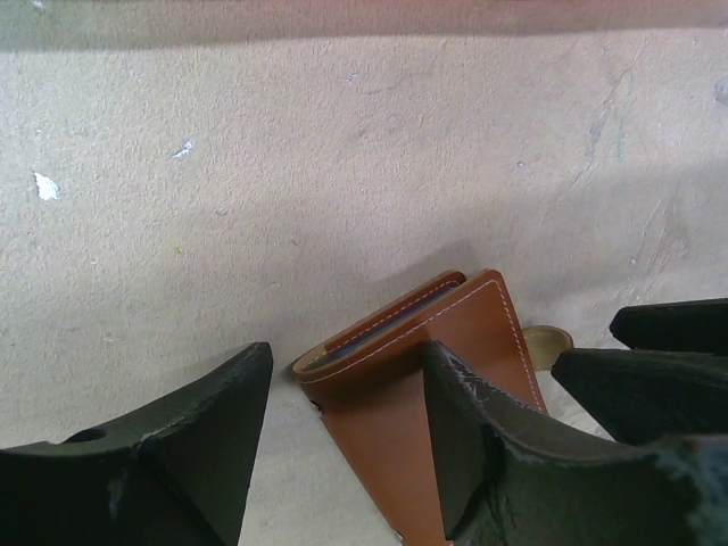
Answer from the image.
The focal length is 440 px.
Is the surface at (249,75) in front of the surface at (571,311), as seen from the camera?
yes
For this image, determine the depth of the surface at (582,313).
roughly 198 millimeters
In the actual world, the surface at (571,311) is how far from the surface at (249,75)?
roughly 159 millimeters
